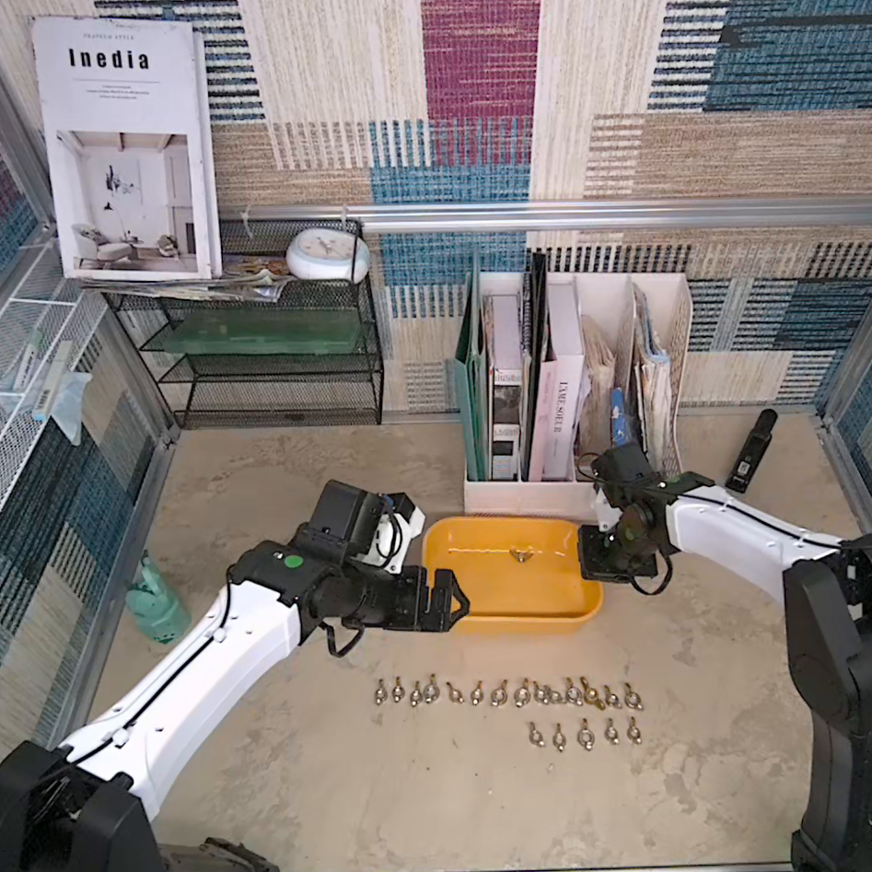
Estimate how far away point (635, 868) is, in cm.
79.9
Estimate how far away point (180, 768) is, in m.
0.480
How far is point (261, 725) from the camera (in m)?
0.899
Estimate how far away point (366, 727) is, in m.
0.898
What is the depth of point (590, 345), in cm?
105.1
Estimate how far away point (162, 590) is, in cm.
79.9
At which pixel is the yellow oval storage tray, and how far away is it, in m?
(520, 566), 1.035 m
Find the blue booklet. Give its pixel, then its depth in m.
(618, 400), 1.014 m
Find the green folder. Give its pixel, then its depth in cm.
(471, 363), 86.5 cm
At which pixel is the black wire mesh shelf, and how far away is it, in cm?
(309, 353), 94.7 cm
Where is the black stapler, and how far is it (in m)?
(755, 448), 1.138 m
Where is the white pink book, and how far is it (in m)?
(557, 385), 0.968 m
